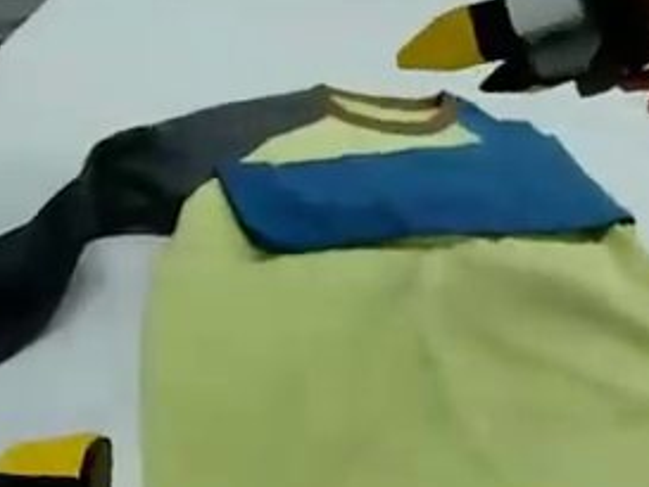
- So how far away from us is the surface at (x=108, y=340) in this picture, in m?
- 0.223 metres.
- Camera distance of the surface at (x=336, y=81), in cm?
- 48.5 centimetres.
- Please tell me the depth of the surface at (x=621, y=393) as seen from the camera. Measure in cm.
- 22.8 centimetres.
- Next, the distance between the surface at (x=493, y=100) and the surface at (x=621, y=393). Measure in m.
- 0.374 metres.
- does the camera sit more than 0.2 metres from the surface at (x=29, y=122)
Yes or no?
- Yes.
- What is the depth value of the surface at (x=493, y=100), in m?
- 0.514 metres.
